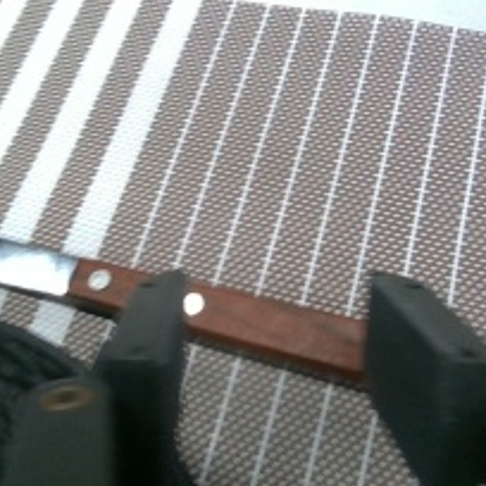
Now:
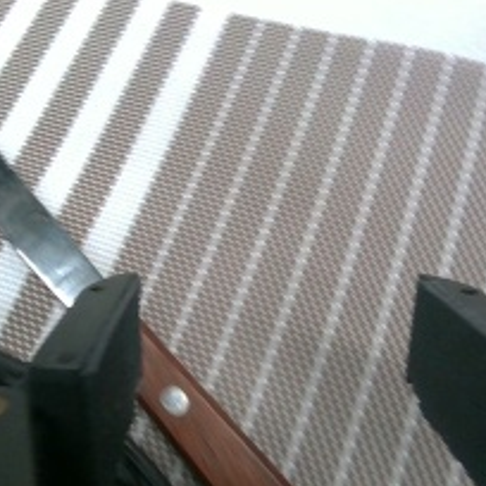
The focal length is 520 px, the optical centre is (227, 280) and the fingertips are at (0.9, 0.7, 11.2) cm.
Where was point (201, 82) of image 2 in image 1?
[175, 70]
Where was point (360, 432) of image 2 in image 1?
[328, 424]
